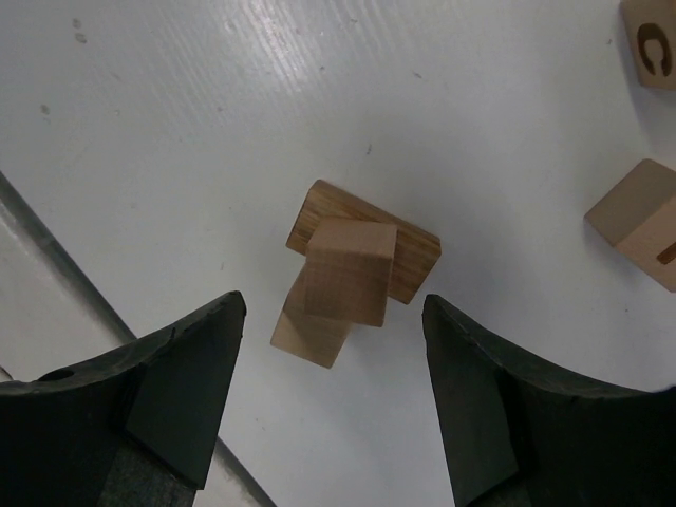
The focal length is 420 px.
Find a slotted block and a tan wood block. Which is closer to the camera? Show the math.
Slotted block: pixel (649, 18), depth: about 12.3 cm
Tan wood block: pixel (315, 338), depth: about 17.7 cm
Depths: 12.3 < 17.7
Answer: slotted block
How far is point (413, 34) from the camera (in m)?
0.15
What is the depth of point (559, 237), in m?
0.17
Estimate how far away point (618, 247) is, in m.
0.14
